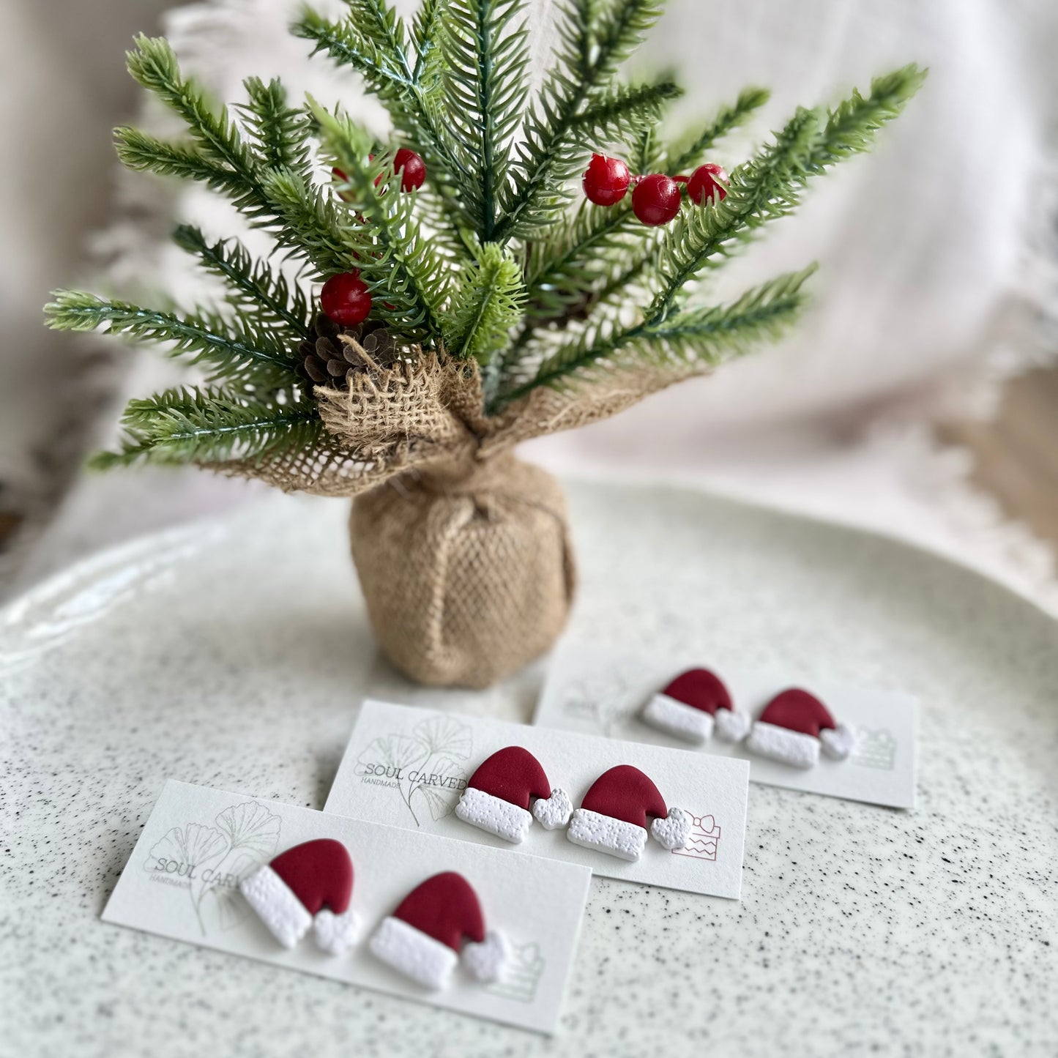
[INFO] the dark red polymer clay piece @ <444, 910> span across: 16 mm
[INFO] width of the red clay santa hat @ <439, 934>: 24 mm
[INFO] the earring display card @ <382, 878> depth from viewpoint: 294 mm
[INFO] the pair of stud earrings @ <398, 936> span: 51 mm
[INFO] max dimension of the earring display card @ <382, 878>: 85 mm
